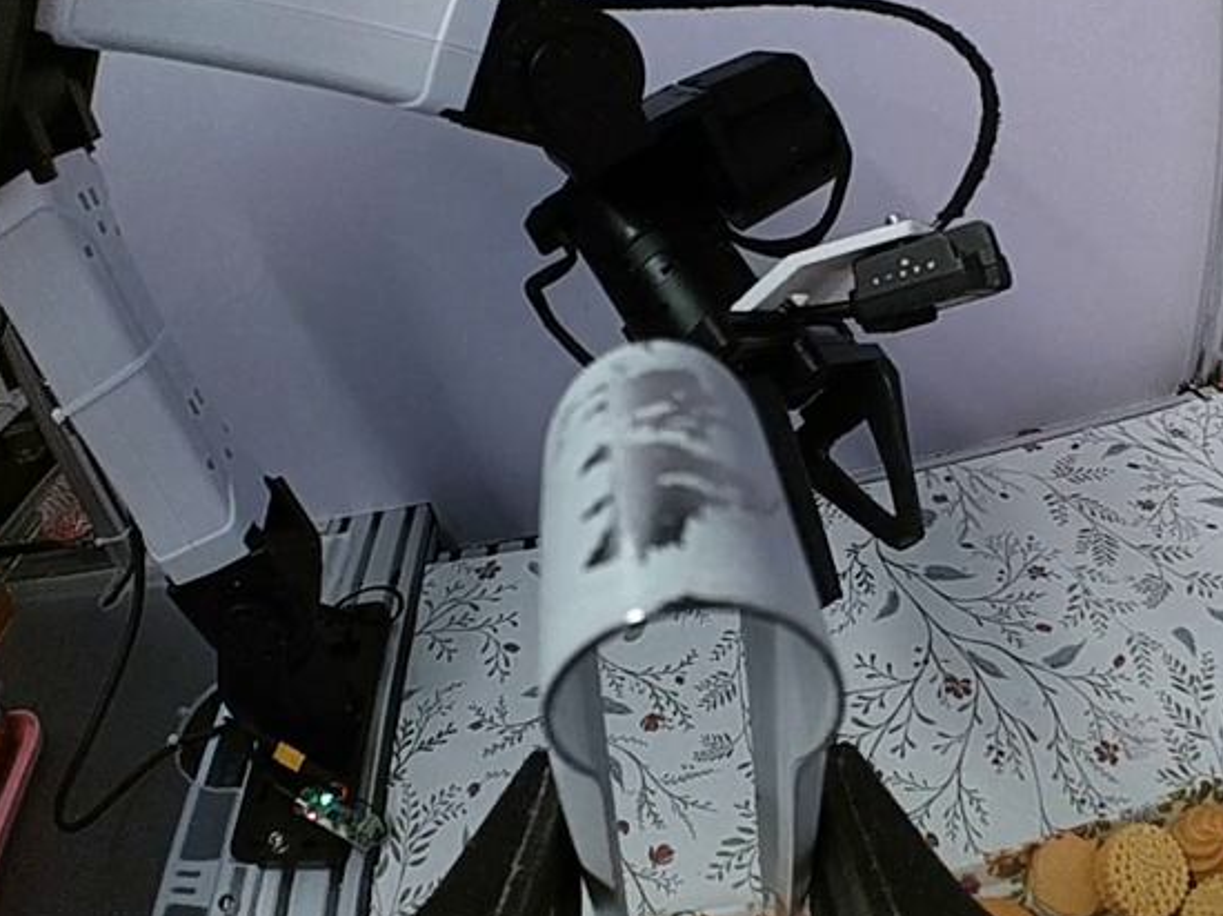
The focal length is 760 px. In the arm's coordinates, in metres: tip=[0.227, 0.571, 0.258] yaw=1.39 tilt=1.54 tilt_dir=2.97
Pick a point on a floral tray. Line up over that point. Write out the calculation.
Floral tray: pixel (999, 874)
Where the gripper would land: below the picture
Error right in the picture ≈ 0.104 m
Error up in the picture ≈ 0.080 m
Picture right, in the arm's axes = (cos(yaw), sin(yaw)) = (cos(1.39), sin(1.39)) = (0.180, 0.984)
Picture up, in the arm's axes = (-sin(yaw), cos(yaw)) = (-0.984, 0.180)
Move = error right × picture right + error up × picture up = 0.104 × (0.180, 0.984) + 0.080 × (-0.984, 0.180) = (-0.060, 0.117) m
Target = tip + move = (0.227, 0.571) + (-0.060, 0.117) = (0.167, 0.688) m
Length of the move = √((-0.060)² + 0.117²) = 0.131 m
Lined up before the move (within 0.02 m)? 0.131 ≥ 0.02, so no
